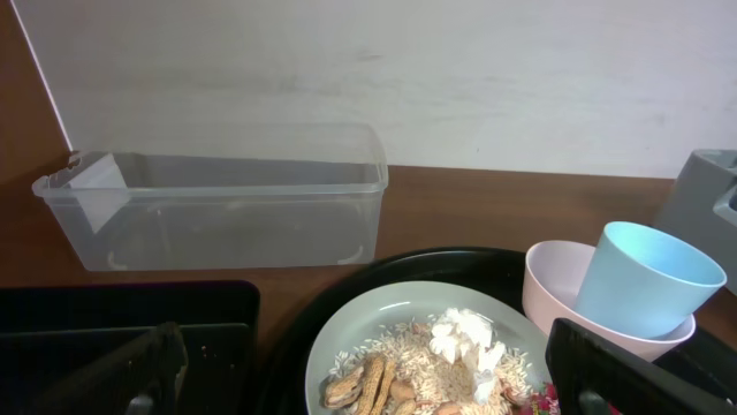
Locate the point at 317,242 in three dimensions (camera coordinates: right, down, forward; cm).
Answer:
(-5.2, 3.4, 37.2)

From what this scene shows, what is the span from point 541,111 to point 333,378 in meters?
0.50

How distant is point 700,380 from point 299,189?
34.8 centimetres

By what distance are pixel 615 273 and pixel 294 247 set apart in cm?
27.3

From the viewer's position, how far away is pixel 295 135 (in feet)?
2.03

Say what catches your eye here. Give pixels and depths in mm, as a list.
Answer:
- white paper scrap (461, 334): 294 mm

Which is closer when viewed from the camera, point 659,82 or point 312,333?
point 312,333

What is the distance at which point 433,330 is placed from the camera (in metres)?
0.30

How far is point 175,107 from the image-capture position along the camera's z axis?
60.9 cm

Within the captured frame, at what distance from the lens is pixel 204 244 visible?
0.36 metres

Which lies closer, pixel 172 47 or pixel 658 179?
pixel 172 47

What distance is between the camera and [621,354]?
0.07m

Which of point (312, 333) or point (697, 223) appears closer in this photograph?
point (312, 333)

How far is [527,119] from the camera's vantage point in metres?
0.58

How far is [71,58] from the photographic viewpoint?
579 millimetres

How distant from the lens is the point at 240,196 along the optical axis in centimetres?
33.2

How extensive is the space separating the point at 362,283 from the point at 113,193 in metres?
0.23

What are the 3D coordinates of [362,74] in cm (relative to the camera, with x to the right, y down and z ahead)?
(-1.1, -20.2, 56.3)
